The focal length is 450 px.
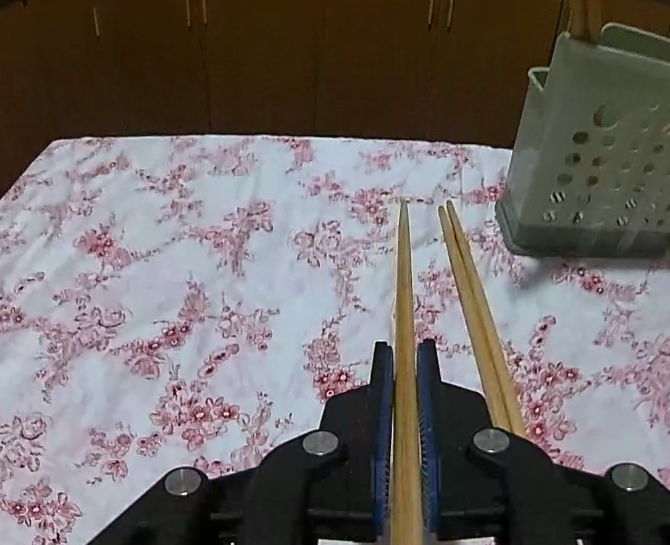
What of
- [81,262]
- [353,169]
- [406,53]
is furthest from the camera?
[406,53]

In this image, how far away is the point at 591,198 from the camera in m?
0.237

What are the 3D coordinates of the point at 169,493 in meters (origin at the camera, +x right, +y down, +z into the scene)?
(-0.029, 0.037, 0.065)

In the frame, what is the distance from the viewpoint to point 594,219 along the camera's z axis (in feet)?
0.817

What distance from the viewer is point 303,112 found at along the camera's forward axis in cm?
144.9

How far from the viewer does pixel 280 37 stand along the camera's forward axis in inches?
49.72

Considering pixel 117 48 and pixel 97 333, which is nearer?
pixel 97 333

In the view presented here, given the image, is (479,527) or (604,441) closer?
(479,527)

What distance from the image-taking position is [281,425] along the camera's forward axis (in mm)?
197

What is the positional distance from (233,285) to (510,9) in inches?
51.13

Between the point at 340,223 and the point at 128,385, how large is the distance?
167mm

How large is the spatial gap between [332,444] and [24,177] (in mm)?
425

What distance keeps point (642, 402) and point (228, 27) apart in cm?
144.8

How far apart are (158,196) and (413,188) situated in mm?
194

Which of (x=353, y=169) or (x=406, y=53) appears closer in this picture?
(x=353, y=169)

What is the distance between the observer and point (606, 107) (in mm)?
189

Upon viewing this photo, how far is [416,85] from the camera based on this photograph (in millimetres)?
1332

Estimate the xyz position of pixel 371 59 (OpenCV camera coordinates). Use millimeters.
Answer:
(98, -665, 1291)

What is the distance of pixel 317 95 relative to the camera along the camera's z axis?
1.397 meters

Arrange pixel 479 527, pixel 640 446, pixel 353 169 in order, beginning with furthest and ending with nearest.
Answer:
pixel 353 169
pixel 640 446
pixel 479 527

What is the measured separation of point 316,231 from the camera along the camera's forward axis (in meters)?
0.290

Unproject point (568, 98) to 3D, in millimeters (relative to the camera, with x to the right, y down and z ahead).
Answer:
(115, -87, 190)

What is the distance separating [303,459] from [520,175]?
0.237 meters
